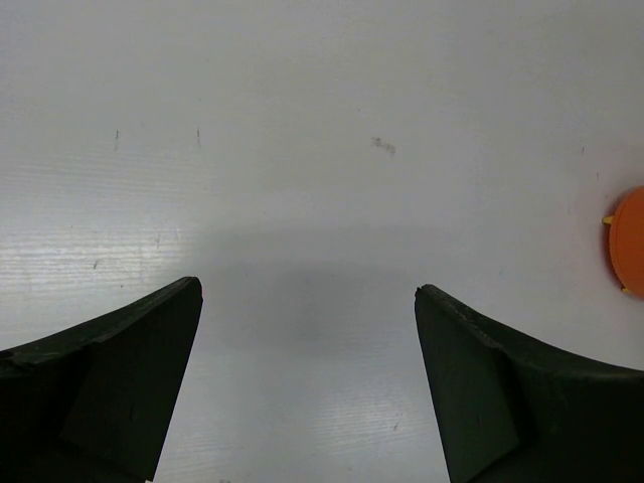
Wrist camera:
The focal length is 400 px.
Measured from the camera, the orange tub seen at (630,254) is 17.0 inches away.
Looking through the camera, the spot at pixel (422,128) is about 15.9 inches away.
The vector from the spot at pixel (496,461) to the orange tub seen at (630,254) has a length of 18.4 inches.
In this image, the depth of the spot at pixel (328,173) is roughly 14.6 inches.
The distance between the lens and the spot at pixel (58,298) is 11.9 inches.
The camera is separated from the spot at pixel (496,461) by 3.2 inches.
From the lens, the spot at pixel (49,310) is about 11.8 inches away.
